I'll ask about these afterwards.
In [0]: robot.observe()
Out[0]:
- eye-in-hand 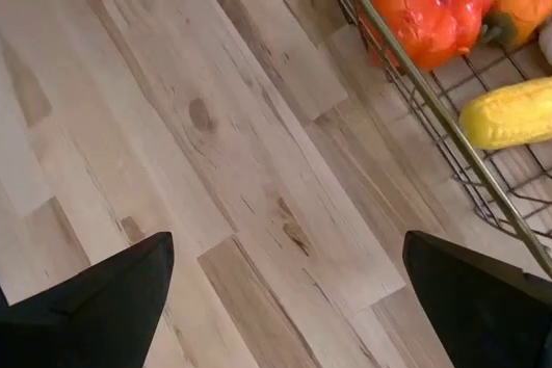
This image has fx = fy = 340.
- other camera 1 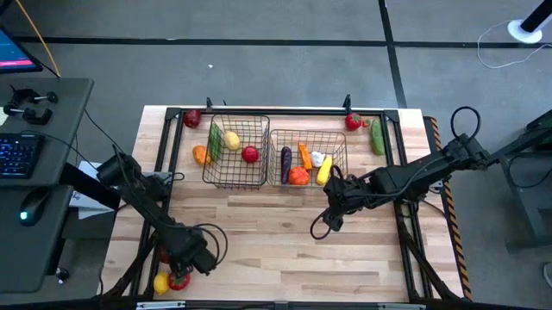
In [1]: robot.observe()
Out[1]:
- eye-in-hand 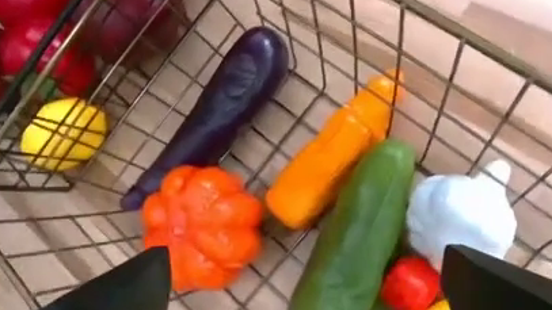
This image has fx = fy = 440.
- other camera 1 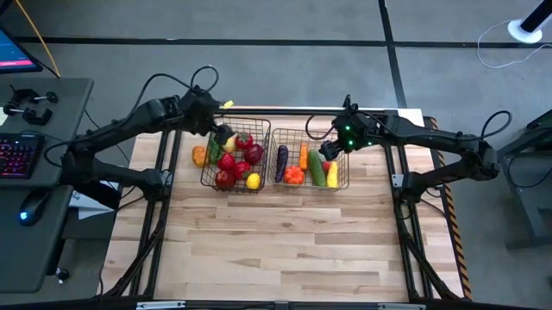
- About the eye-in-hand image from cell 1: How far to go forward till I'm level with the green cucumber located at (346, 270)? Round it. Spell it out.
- Thirteen centimetres.
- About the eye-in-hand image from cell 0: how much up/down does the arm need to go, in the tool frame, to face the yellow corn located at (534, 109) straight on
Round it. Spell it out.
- Up: three centimetres.
